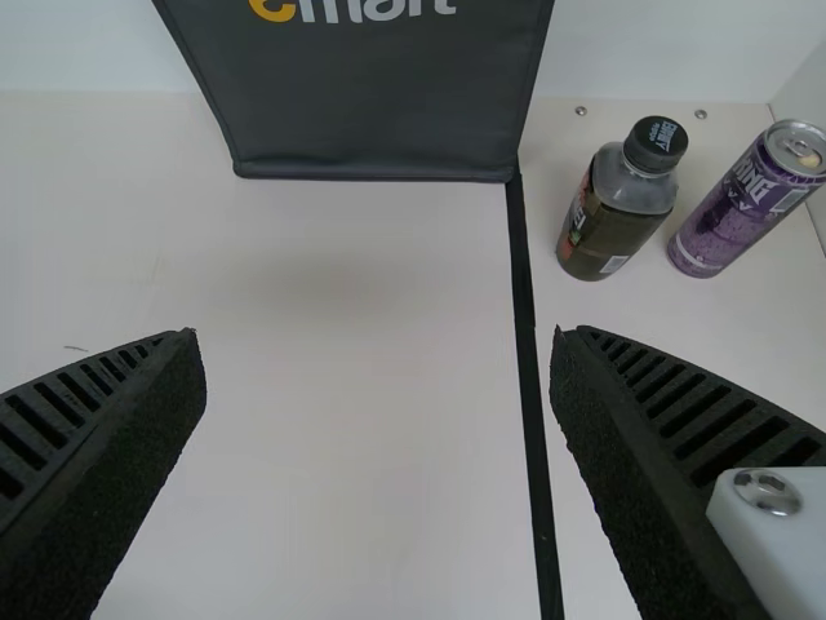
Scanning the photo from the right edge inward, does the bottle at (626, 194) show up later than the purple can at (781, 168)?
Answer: yes
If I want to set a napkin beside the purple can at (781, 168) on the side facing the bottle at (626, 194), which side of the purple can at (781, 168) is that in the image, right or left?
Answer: left
